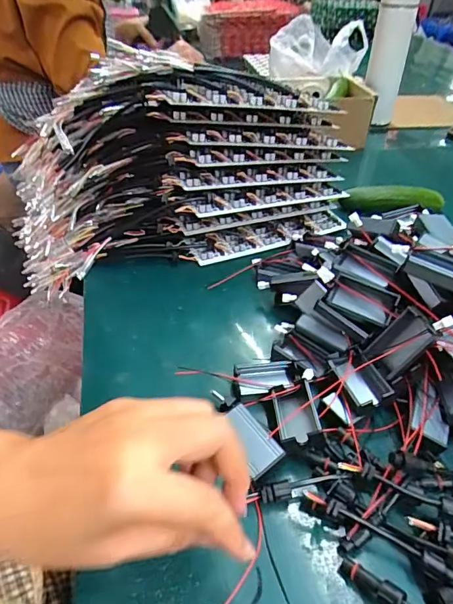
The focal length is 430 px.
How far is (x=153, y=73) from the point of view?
1.451 ft

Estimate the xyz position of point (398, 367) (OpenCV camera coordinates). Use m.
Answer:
(0.130, 0.049, 0.323)

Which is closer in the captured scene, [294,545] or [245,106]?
[294,545]

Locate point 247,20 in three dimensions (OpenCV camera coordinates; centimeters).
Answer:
(6.5, -85.9, 129.8)

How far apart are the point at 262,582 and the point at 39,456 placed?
0.15 m

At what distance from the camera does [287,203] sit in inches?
20.20

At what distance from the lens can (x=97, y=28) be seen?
0.87 metres

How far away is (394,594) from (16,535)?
198 mm

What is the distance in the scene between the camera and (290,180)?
0.51 metres

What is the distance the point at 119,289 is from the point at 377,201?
365 millimetres

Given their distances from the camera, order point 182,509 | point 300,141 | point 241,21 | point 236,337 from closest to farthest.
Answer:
point 182,509, point 236,337, point 300,141, point 241,21

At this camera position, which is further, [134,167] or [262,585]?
[134,167]

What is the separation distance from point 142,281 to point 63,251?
10.0cm

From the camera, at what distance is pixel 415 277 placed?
0.34m

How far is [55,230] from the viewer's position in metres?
0.49

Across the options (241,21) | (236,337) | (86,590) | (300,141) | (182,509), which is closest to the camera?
(182,509)

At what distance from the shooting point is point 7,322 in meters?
0.57

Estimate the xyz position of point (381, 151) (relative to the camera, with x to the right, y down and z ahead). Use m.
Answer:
(0.301, -0.292, 0.829)

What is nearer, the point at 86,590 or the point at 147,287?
the point at 86,590

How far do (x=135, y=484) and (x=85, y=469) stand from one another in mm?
25

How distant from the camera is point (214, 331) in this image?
1.327ft

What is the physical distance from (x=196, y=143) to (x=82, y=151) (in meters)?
0.13

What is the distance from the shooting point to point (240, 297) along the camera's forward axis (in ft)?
1.46
